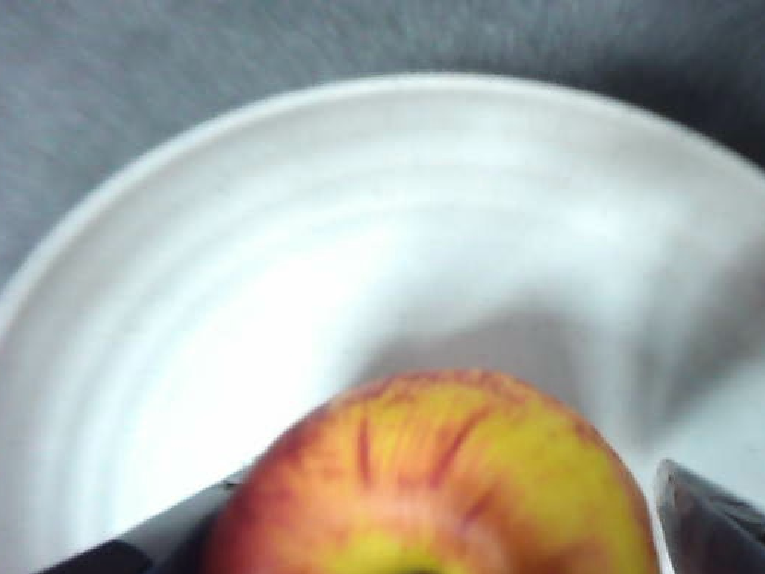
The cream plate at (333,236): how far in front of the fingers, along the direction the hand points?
approximately 1.6 cm
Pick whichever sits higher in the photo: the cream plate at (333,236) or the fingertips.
the cream plate at (333,236)
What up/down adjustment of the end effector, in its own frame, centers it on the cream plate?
up by 4.6 cm
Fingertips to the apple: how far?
approximately 4.9 cm
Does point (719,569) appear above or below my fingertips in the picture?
below
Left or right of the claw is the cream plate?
left
